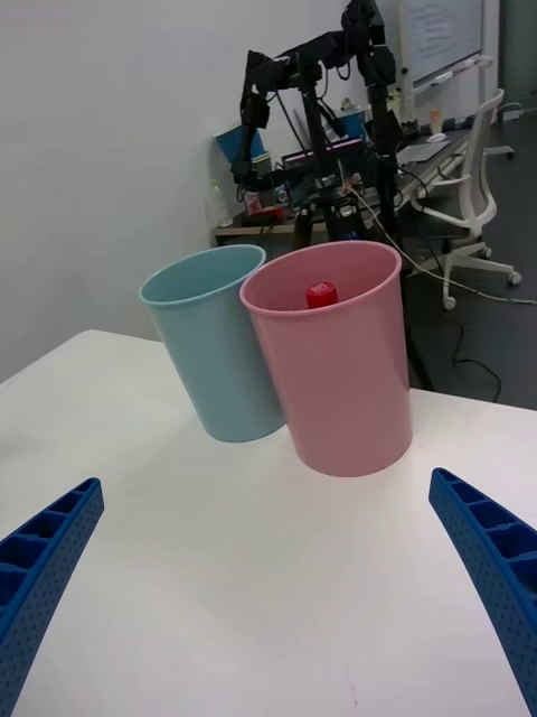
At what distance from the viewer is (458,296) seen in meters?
2.357

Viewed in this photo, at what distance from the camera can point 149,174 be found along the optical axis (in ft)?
5.679

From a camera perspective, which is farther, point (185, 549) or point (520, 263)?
point (520, 263)

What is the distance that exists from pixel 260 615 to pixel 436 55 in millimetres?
3857

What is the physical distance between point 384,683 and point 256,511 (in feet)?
0.686

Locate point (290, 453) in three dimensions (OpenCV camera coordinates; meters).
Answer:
(0.033, 0.116, 0.560)

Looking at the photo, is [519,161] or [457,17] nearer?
[457,17]

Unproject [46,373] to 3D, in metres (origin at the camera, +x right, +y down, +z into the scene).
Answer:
(-0.472, 0.025, 0.948)

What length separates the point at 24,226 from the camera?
141.0 cm

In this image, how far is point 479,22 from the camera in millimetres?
3636

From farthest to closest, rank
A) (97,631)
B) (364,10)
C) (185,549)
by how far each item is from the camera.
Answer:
(364,10) > (185,549) > (97,631)

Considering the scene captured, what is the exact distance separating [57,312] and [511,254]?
2.470m

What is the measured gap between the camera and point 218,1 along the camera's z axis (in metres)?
1.838

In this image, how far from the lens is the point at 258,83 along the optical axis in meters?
0.941

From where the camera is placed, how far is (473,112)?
3997 millimetres

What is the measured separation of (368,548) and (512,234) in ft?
9.778

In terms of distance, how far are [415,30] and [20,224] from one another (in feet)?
9.267

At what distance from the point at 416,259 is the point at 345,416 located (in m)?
2.462

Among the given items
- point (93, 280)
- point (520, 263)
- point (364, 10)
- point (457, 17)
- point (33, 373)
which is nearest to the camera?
point (364, 10)

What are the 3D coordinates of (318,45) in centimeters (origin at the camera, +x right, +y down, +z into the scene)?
(10.0, -58.5, 80.2)

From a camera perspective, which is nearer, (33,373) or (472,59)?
(33,373)

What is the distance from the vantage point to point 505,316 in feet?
6.874

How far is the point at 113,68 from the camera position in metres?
1.546
